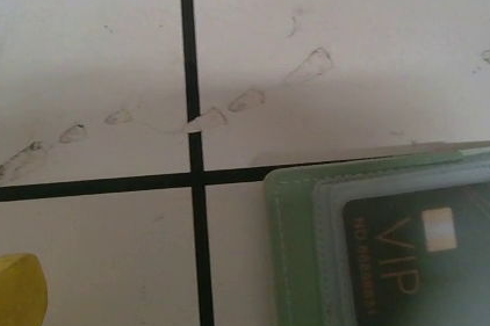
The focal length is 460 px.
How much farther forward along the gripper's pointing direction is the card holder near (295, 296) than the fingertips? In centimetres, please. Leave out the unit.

1.6

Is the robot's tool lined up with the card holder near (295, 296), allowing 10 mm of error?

no

